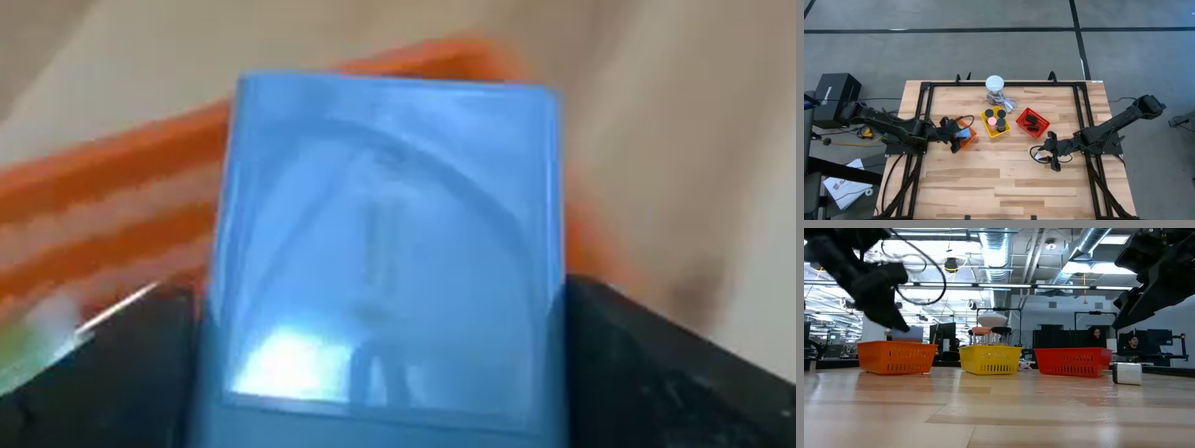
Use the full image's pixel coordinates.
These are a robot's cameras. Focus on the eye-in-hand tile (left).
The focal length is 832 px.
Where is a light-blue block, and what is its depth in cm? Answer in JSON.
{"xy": [383, 280], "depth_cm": 10.0}
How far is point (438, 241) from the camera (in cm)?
10.2
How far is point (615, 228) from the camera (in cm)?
20.4
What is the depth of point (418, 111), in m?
0.109
